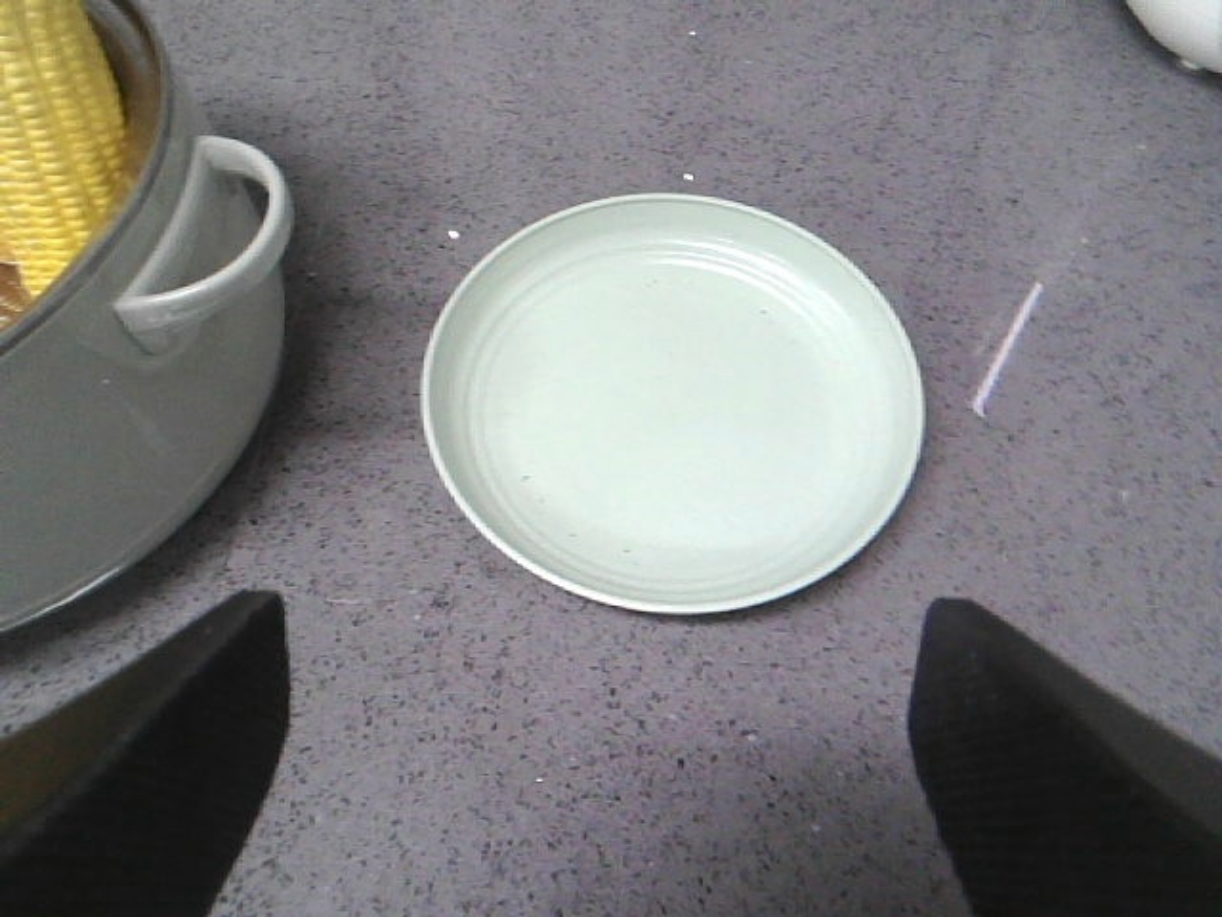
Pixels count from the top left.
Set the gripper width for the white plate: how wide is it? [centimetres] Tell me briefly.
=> Roughly 19.3 centimetres.
